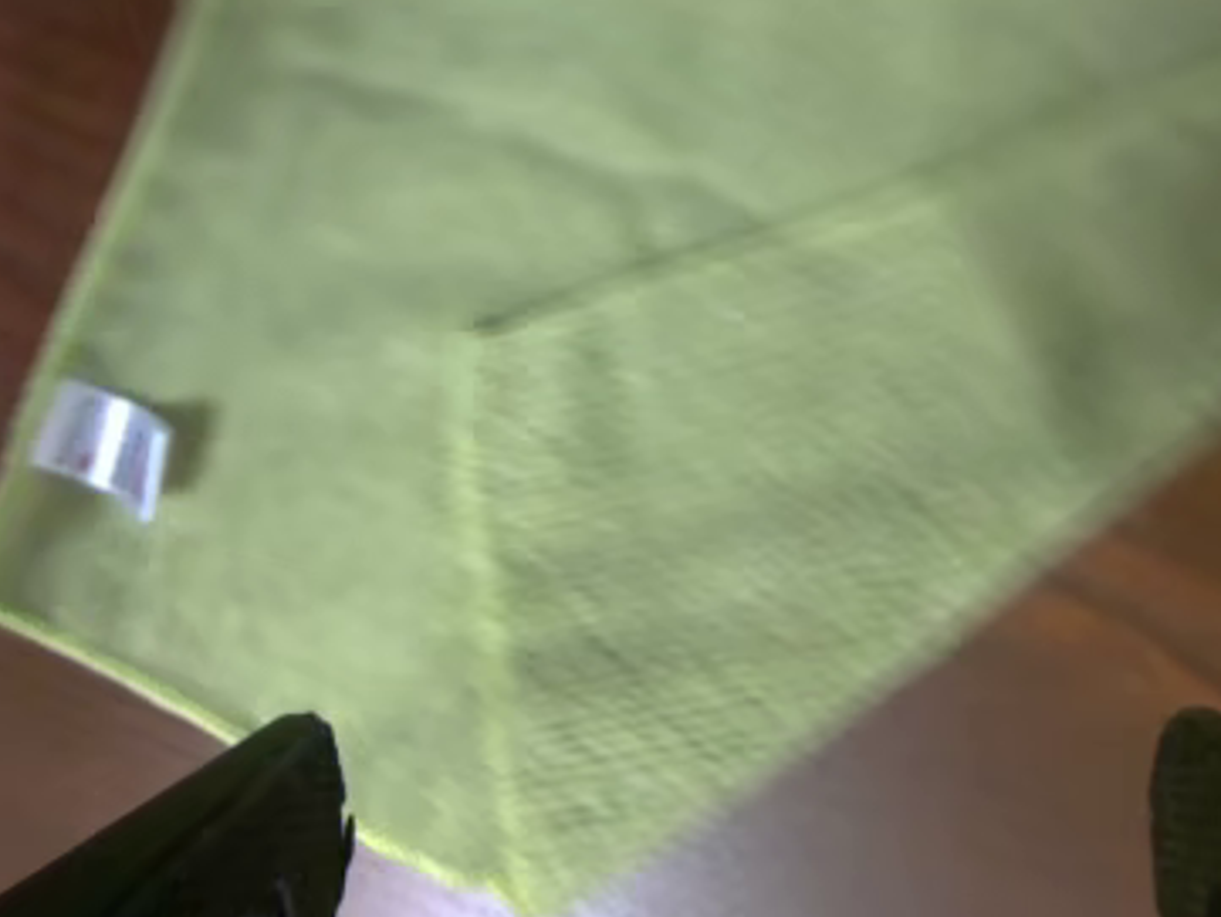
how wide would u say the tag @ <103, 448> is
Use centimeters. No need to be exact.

2 cm

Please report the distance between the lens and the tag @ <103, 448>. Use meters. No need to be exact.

0.26 m

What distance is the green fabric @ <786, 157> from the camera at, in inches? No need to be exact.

9 in

